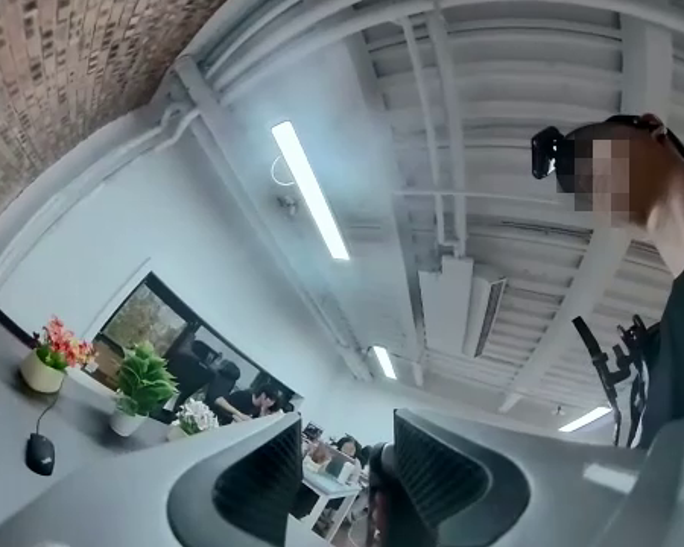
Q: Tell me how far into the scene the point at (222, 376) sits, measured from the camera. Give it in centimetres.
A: 233.4 centimetres, roughly.
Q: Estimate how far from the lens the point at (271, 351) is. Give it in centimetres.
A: 354.8 centimetres or so.
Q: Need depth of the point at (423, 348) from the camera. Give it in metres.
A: Its depth is about 3.505 metres.
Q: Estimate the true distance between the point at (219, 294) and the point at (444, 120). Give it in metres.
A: Estimated: 2.933 metres.
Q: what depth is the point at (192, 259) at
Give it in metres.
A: Maybe 2.396 metres.
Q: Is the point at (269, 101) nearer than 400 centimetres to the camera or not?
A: yes
